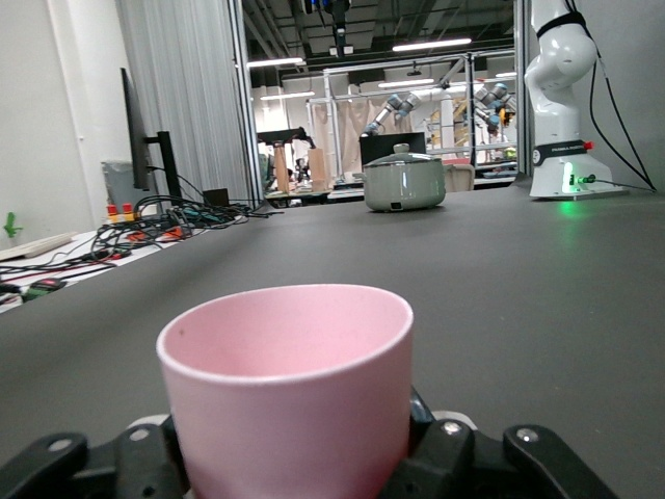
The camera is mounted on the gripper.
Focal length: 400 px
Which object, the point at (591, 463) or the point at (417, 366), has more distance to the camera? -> the point at (417, 366)
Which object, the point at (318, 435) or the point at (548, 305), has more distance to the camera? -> the point at (548, 305)
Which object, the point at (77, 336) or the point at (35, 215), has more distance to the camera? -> the point at (35, 215)
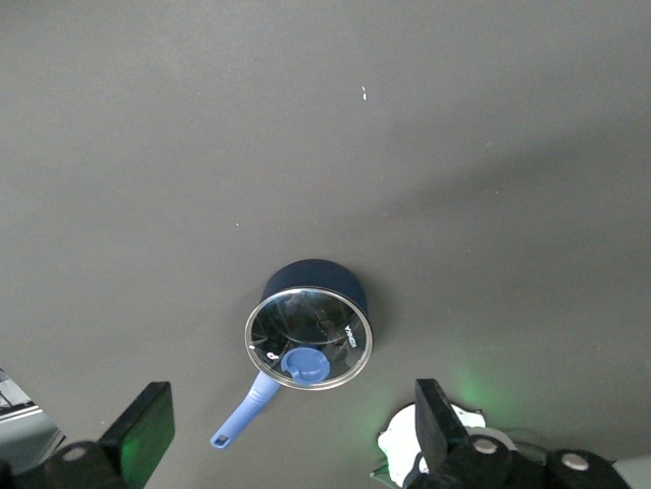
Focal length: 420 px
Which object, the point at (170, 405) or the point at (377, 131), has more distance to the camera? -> the point at (377, 131)
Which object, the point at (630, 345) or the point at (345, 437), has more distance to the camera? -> the point at (345, 437)
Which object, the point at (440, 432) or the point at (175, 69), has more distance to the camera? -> the point at (175, 69)
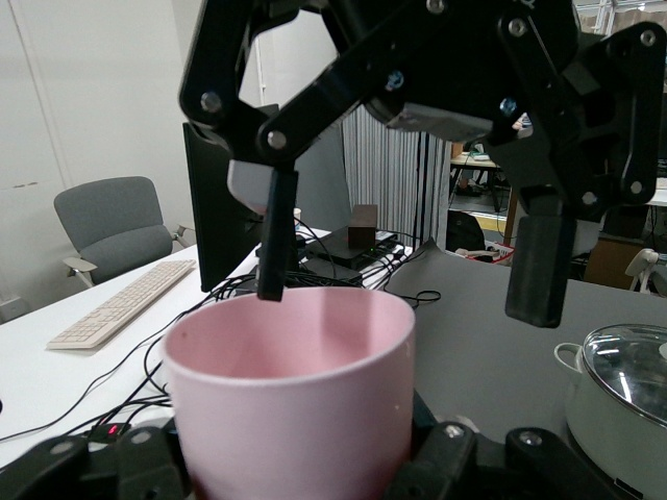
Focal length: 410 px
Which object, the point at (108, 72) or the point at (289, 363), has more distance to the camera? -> the point at (108, 72)
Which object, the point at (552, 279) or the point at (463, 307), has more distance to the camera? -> the point at (463, 307)
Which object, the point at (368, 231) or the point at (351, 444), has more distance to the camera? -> the point at (368, 231)
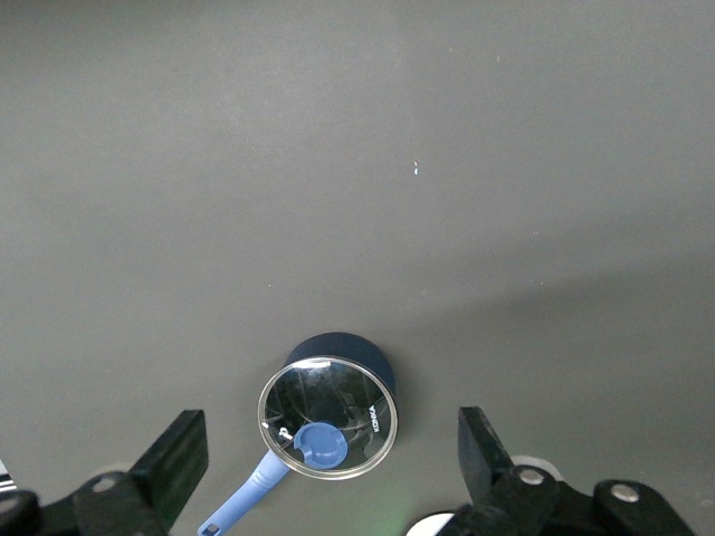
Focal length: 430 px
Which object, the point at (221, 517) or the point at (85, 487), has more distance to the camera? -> the point at (221, 517)
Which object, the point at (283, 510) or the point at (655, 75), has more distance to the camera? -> the point at (283, 510)
